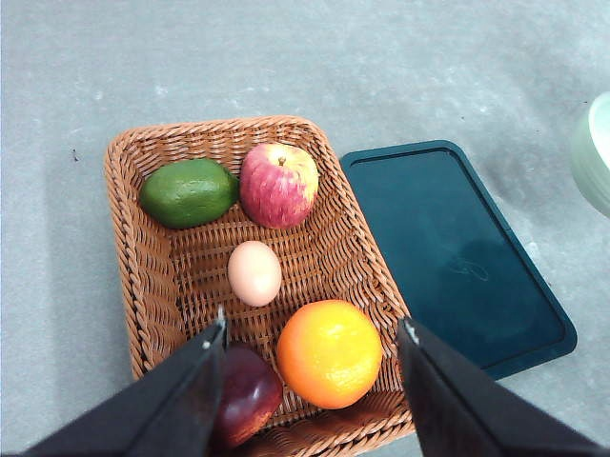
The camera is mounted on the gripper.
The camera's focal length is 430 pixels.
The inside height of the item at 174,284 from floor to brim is 56 millimetres.
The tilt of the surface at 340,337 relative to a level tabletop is 3°.
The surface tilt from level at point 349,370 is 22°.
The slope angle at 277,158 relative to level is 13°.
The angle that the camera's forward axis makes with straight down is 34°.
